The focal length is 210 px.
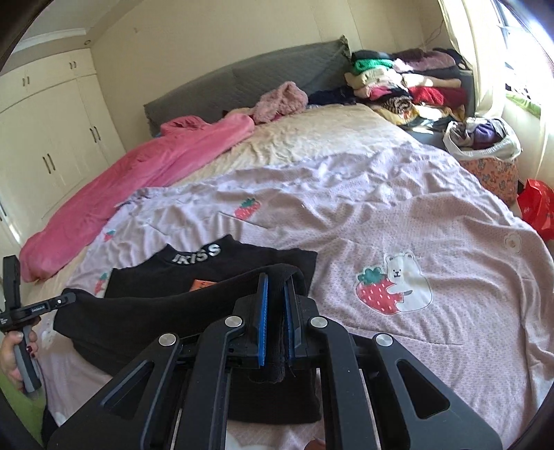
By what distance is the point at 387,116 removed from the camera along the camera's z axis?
1.109 metres

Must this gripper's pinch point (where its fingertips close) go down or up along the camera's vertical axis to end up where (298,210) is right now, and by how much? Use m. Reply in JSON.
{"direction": "up", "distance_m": 0.065}

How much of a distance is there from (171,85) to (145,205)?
6.514 feet

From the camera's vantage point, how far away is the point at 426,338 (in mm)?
148

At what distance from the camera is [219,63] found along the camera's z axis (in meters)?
1.624

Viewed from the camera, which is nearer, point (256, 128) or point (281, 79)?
point (256, 128)

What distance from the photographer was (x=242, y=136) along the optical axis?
1.051 m

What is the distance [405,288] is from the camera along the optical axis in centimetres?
20.7

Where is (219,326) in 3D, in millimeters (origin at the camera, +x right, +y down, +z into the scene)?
(-21, 38, 73)

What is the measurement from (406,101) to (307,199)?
4.236ft

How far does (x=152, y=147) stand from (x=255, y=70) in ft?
4.106

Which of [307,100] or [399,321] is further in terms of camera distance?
[307,100]

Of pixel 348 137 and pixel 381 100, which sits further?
pixel 381 100

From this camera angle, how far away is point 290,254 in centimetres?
28.3

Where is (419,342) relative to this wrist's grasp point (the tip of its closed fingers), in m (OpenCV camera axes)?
(0.138, 0.074, 0.019)

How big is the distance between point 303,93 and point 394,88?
0.714 meters

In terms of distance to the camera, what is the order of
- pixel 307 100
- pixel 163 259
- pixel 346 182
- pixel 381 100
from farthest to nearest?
1. pixel 307 100
2. pixel 381 100
3. pixel 346 182
4. pixel 163 259

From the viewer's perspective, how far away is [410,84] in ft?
3.209

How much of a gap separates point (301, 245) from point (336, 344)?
24.6cm

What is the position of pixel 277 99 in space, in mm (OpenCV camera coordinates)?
(14, -938, 1362)

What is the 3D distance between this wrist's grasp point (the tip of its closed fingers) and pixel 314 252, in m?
0.155

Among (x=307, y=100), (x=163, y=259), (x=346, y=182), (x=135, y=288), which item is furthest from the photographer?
(x=307, y=100)

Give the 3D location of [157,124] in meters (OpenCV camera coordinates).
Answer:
(-1.267, -1.110, 1.844)

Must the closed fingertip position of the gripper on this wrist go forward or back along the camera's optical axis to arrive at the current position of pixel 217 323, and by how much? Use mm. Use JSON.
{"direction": "back", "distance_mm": 55}

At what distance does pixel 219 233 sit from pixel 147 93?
252.5 centimetres

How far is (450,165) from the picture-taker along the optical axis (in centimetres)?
35.9

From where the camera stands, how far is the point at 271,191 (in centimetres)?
43.7
